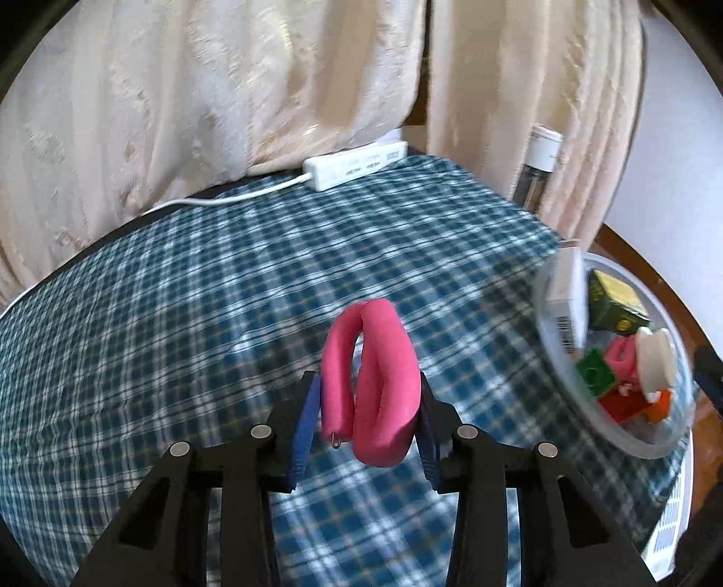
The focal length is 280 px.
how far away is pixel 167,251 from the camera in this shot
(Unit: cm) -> Roughly 28 cm.
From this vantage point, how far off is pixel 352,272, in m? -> Roughly 0.25 m.
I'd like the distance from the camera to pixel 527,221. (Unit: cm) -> Roughly 32 cm.
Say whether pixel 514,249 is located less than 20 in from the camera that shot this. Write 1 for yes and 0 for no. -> 1
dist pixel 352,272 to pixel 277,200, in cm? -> Roughly 18 cm.
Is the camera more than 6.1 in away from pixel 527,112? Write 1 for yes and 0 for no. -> 1
